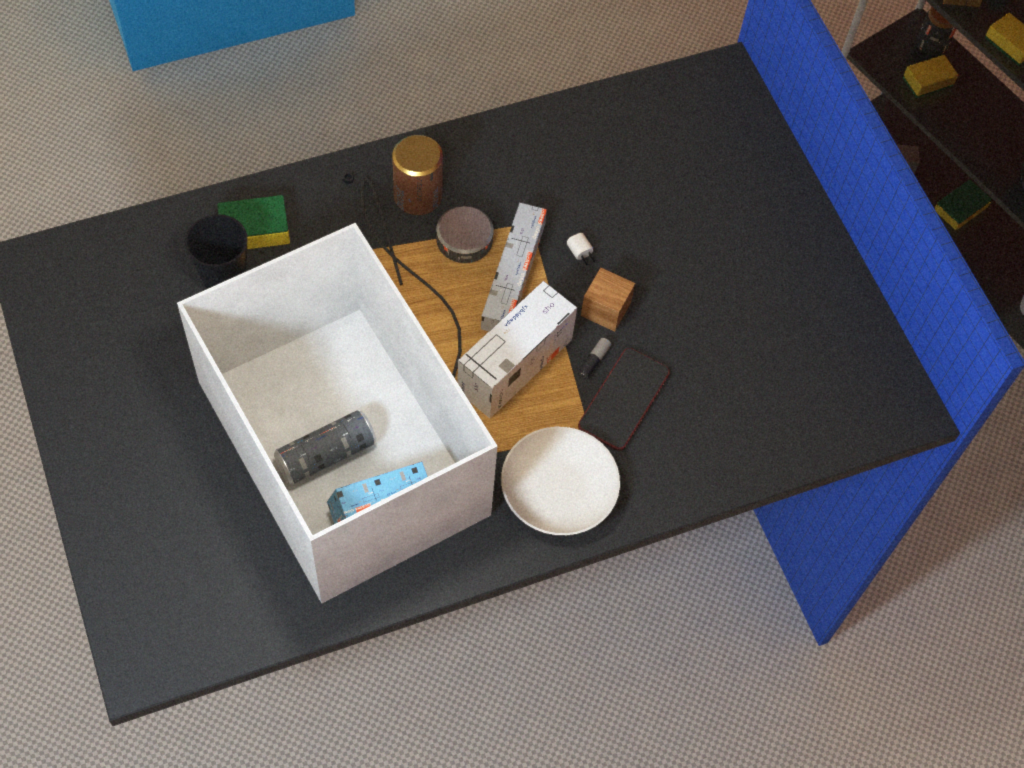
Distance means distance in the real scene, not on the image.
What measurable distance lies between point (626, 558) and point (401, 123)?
1173 mm

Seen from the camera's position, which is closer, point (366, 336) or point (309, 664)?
point (366, 336)

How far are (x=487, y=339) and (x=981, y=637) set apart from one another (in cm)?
144.7

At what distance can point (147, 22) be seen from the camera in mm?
3503

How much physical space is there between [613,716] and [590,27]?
1695 millimetres

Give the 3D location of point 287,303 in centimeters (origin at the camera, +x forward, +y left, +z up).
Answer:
(214.9, 31.1, 11.2)

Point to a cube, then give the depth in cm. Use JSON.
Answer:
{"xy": [607, 299], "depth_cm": 224.0}

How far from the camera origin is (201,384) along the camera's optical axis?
2188 mm

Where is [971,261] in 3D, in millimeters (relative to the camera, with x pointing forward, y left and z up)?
(3474, -1029, 274)

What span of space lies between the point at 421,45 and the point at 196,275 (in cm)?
157.5

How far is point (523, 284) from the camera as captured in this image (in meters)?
2.275

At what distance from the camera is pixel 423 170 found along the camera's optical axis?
2.265m

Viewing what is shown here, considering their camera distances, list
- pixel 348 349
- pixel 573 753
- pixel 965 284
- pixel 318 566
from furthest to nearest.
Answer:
pixel 573 753
pixel 348 349
pixel 965 284
pixel 318 566

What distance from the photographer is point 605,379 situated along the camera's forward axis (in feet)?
7.325

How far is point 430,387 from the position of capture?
2095mm

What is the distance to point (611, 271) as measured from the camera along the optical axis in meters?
2.329

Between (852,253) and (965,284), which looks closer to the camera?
(965,284)

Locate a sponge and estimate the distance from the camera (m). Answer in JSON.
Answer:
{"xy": [260, 219], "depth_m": 2.295}

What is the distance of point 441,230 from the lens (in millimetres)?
2305
